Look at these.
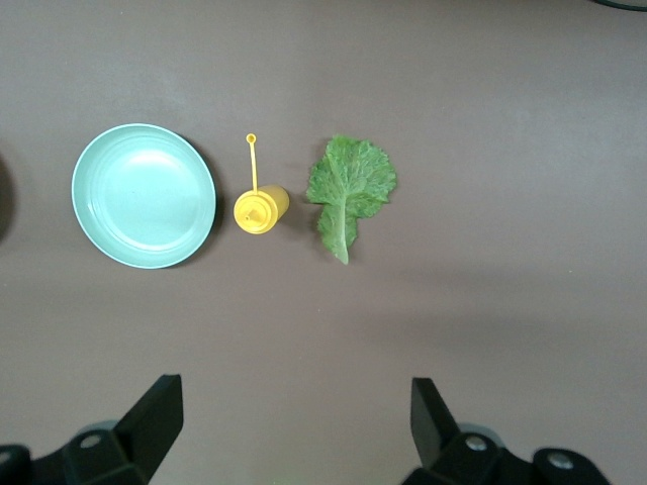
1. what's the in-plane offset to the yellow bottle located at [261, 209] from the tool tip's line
Left by 55 millimeters and up by 67 millimeters.
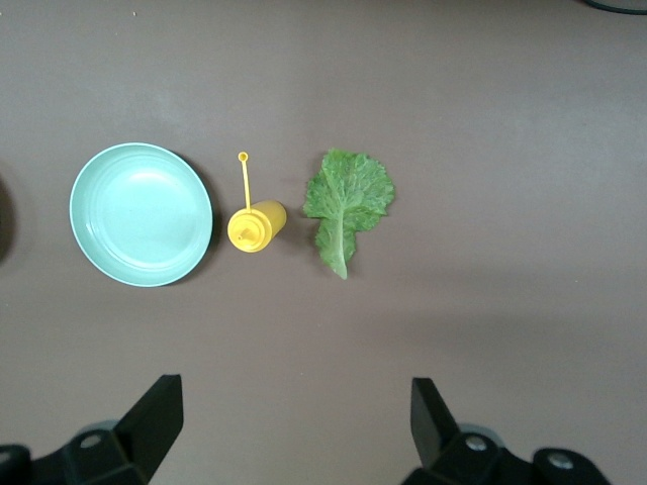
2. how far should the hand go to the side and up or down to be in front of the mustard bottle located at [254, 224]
Left by 60 millimeters and up by 51 millimeters.
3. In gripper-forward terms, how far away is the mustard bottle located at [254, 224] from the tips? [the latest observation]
250 millimeters.
